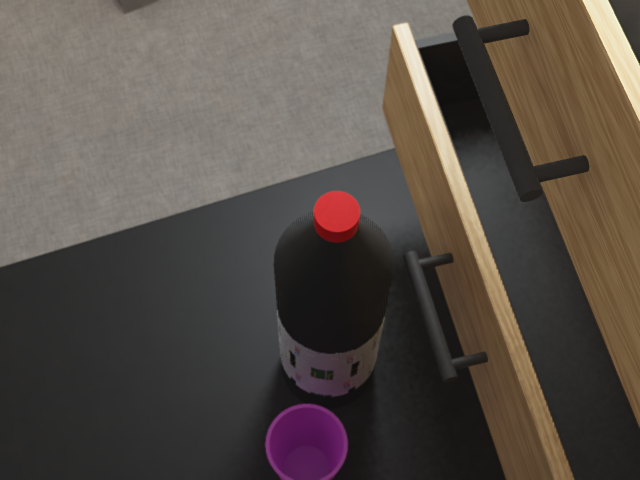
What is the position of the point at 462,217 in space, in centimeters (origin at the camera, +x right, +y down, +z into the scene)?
(10.0, -1.6, 67.0)

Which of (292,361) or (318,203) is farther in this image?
(292,361)

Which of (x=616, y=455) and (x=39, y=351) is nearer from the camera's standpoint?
(x=616, y=455)

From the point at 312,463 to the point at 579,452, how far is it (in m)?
0.251

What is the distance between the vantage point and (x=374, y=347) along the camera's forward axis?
0.789m

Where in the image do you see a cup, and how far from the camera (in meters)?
[306, 443], 0.862 meters

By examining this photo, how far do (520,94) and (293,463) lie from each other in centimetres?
47.0

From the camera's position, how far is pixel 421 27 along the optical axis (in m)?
2.148

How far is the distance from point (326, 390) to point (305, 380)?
0.022 m

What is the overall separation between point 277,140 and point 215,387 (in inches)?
46.17

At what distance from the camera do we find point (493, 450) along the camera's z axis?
0.871 meters

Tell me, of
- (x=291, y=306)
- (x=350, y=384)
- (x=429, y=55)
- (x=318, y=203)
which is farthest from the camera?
(x=350, y=384)

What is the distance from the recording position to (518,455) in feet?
2.164

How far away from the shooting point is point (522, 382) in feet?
2.027

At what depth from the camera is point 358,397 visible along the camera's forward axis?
889 mm

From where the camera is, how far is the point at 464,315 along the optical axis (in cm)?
72.1

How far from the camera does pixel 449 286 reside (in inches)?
29.41

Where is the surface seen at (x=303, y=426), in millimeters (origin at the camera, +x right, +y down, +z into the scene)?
(-14, 161, 826)
